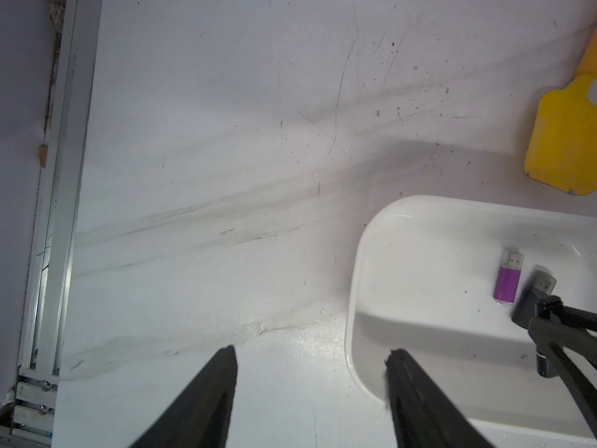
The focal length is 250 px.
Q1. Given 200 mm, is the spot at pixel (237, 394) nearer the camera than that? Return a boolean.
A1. false

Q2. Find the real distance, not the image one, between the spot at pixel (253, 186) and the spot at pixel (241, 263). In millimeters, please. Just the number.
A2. 77

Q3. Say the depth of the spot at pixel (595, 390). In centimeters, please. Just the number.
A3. 14.6

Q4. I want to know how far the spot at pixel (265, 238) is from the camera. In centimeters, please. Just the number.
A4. 26.7

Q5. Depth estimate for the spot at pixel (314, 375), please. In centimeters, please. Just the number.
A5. 27.2

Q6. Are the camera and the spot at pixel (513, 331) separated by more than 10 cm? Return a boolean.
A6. true

